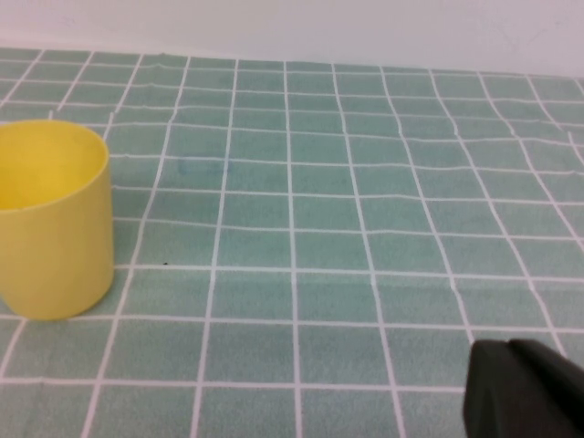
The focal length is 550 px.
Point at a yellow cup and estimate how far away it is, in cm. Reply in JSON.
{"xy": [64, 216], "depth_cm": 25.0}
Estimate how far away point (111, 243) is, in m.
0.302
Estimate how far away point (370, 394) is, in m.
0.279
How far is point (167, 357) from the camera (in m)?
0.286
